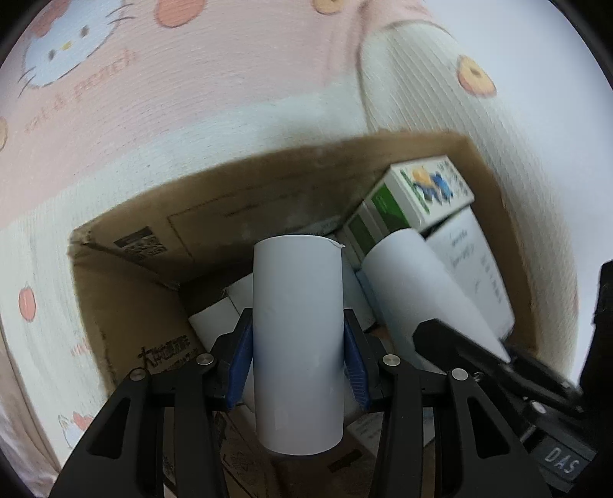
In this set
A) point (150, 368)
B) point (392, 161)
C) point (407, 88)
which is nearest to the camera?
point (150, 368)

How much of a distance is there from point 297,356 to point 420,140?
16.1 centimetres

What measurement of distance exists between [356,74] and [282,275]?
0.329 metres

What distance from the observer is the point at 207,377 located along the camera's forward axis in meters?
0.070

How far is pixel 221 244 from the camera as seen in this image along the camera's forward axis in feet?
0.480

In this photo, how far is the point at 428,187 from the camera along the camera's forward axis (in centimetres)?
15.3

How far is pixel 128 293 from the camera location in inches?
3.90

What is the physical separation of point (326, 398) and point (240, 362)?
4.2 cm

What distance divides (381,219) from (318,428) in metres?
0.152

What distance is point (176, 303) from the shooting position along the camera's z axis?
0.166 meters

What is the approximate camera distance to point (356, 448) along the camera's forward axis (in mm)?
160

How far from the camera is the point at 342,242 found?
0.789 ft

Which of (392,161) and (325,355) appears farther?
(392,161)

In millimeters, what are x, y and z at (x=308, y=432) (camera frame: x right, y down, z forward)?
(3, 81, 85)

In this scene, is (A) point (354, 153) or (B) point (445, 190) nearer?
(A) point (354, 153)

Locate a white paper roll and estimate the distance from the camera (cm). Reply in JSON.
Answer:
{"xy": [299, 337], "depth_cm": 9.3}

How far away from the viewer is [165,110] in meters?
0.241

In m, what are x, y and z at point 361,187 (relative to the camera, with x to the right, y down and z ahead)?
(0.044, -0.051, 0.170)
